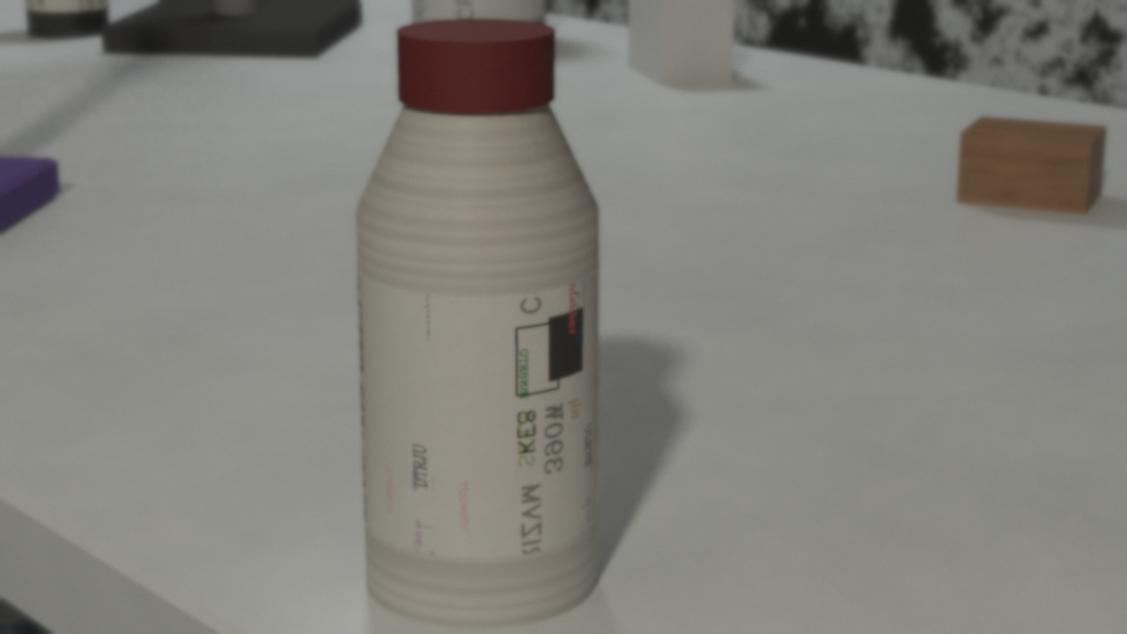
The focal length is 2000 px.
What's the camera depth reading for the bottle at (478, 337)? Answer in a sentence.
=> The bottle at (478, 337) appears at a camera distance of 37.0 cm.
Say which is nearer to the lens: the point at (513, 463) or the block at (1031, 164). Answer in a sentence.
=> Comparing the point at (513, 463) with the block at (1031, 164), the nearer to the camera is the point at (513, 463).
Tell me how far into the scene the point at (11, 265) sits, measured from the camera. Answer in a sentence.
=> The distance between the lens and the point at (11, 265) is 64.2 cm.
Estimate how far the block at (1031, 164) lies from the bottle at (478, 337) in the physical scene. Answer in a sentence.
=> Between the bottle at (478, 337) and the block at (1031, 164), the distance is 39.3 cm.
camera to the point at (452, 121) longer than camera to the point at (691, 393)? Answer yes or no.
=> no
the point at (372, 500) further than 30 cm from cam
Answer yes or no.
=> yes
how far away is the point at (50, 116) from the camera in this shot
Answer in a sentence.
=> Along the camera's viewing axis, the point at (50, 116) is 87.9 cm out.
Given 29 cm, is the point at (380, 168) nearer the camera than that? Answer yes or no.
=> no
